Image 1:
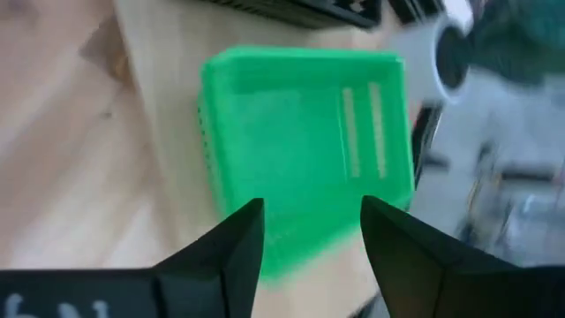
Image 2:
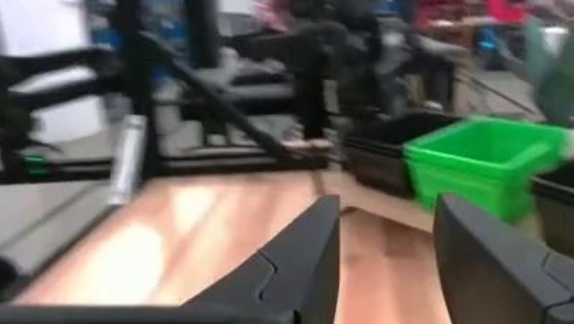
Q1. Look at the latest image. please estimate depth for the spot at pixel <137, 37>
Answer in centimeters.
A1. Looks like 76.0 centimetres.

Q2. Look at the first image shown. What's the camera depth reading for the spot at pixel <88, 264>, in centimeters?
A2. Maybe 19.8 centimetres.

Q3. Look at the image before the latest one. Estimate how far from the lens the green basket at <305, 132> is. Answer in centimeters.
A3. Around 24.8 centimetres.

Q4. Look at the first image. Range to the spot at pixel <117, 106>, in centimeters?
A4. Its depth is about 20.6 centimetres.

